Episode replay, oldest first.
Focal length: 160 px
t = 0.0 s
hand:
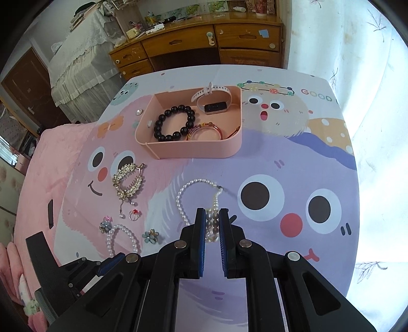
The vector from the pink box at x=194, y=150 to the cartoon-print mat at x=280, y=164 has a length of 13 centimeters.
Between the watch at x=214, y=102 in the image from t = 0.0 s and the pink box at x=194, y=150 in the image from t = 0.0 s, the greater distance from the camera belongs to the watch.
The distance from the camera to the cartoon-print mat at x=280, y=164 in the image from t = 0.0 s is 22 centimeters.
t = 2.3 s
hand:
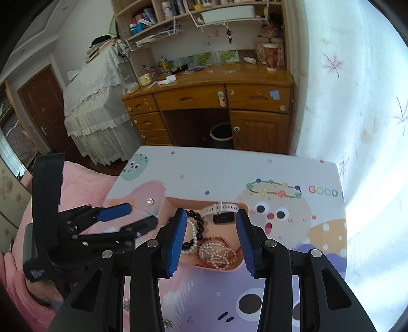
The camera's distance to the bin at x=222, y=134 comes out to 121 centimeters.
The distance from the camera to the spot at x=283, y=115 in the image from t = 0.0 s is 26 centimeters.
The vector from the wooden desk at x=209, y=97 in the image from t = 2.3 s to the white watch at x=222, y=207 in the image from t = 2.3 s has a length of 71 centimeters.
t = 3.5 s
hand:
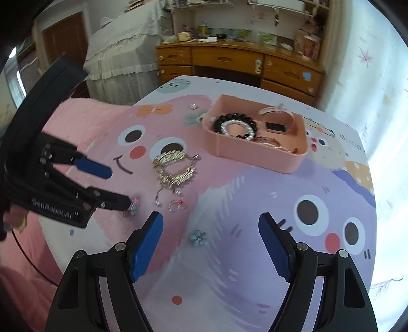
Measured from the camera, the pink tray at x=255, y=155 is 23 centimeters away.
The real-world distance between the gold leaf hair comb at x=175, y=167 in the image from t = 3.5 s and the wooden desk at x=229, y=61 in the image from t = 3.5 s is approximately 88 centimeters.
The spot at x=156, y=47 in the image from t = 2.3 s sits 101 centimeters from the camera.
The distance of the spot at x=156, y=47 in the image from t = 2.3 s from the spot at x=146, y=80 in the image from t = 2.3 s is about 47 centimeters.
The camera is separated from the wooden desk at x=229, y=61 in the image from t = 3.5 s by 77 centimeters.
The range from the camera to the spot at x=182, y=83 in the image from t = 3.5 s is 46 centimeters.
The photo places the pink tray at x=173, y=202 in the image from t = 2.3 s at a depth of 34 centimeters.
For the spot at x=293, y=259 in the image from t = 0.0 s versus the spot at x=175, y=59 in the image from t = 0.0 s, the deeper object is the spot at x=175, y=59 in the image from t = 0.0 s.
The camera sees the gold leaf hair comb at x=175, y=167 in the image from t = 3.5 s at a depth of 25 centimeters.
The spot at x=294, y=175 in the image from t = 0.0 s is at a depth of 21 centimeters.
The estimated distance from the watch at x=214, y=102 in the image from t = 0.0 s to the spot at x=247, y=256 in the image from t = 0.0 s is 29 centimeters.
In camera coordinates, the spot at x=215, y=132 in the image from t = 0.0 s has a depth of 26 centimeters.
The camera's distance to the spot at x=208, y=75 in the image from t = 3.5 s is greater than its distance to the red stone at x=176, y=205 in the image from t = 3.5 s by 77 centimeters.
